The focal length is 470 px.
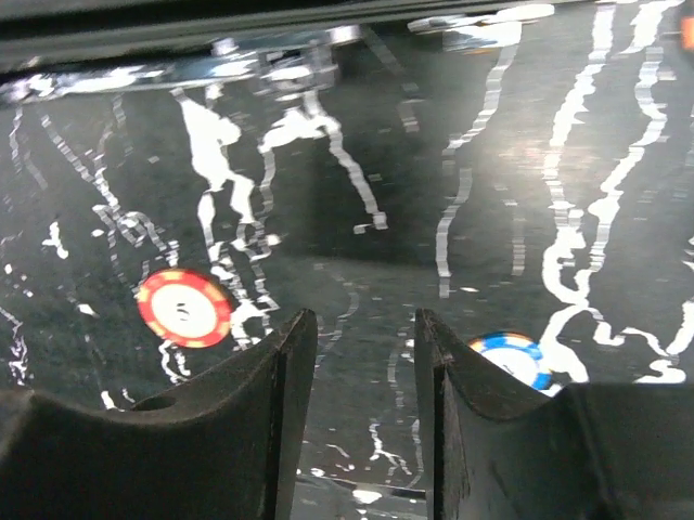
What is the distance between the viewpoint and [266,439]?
0.089m

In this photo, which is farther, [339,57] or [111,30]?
[339,57]

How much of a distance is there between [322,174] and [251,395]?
4.05 inches

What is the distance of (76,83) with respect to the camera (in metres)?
0.157

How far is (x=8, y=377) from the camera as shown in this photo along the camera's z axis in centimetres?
25.1

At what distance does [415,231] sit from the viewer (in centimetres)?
17.4

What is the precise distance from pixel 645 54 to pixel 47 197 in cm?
21.7

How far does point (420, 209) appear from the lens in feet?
0.557

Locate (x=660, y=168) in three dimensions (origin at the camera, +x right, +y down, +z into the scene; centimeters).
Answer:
(10.5, -3.1, 14.9)

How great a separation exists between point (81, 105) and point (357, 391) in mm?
159

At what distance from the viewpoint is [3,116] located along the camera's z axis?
177 mm

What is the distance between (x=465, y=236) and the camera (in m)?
0.173

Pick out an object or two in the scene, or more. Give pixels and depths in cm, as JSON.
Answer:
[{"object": "blue chip", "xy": [517, 351], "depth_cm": 19.2}, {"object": "red chip", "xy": [184, 309], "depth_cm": 20.7}]

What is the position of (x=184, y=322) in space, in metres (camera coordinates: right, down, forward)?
(-0.070, 0.027, 0.211)

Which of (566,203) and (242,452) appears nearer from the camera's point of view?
(242,452)

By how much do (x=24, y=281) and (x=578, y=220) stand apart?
231 millimetres

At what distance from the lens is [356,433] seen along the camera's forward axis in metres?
0.236
